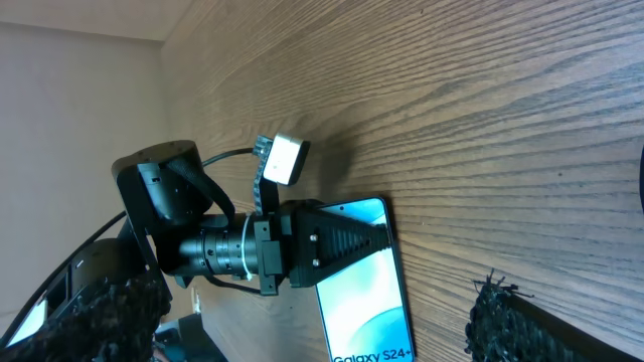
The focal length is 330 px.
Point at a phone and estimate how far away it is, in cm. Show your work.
Pixel: (360, 293)
Edge pixels: (317, 290), (402, 277)
Size in the image = sqrt((402 - 317)^2 + (290 - 277)^2) = 86 px
Actual size ≈ 7.9 cm
Distance = focal length * actual size / size in the image = 330 * 7.9 / 86 = 30.3 cm
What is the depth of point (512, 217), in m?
0.209
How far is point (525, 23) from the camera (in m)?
0.186
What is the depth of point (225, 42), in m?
0.528
